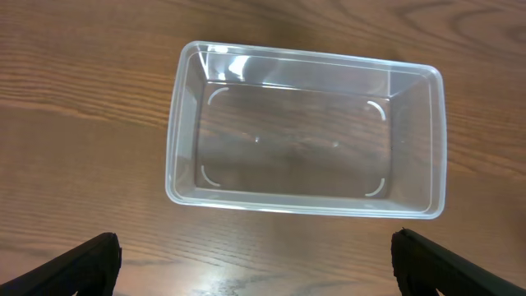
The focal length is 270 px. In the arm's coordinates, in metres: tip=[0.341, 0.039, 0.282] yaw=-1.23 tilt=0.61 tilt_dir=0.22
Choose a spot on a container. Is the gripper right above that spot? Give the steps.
Container: at (307, 130)
Going straight down, the gripper lands at: (247, 206)
Offset right in the image ≈ 0.091 m
Offset up in the image ≈ 0.107 m
Image right, in the arm's axes = (cos(yaw), sin(yaw)) = (cos(-1.23), sin(-1.23)) = (0.334, -0.942)
Image up, in the arm's axes = (-sin(yaw), cos(yaw)) = (0.942, 0.334)
Move = offset right × image right + offset up × image up = 0.091 × (0.334, -0.942) + 0.107 × (0.942, 0.334) = (0.131, -0.050) m
New position = tip + move = (0.341, 0.039) + (0.131, -0.050) = (0.472, -0.011) m
Length of the move = √(0.131² + (-0.050)²) = 0.140 m
Lined up (within 0.02 m)? 0.140 ≥ 0.02, so no
